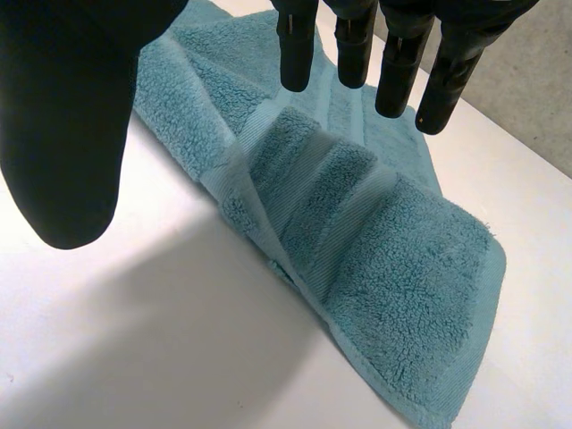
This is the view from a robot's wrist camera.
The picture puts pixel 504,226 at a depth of 36 centimetres.
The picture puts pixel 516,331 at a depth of 26 centimetres.
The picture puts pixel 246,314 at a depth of 17 centimetres.
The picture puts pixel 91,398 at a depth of 13 centimetres.
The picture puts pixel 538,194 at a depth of 47 centimetres.
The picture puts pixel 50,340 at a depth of 13 centimetres.
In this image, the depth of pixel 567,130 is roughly 58 centimetres.
